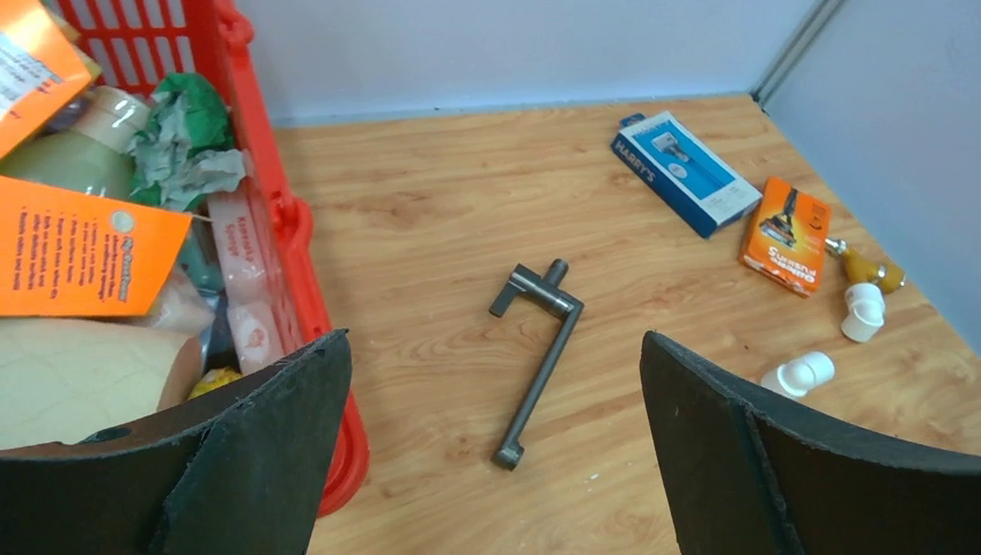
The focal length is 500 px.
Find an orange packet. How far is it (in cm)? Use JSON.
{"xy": [90, 248], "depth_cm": 26.1}
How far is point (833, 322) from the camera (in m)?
0.63
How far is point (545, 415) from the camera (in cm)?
47.9
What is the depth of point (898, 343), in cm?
63.3
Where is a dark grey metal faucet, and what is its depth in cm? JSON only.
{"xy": [525, 283], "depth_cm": 52.8}
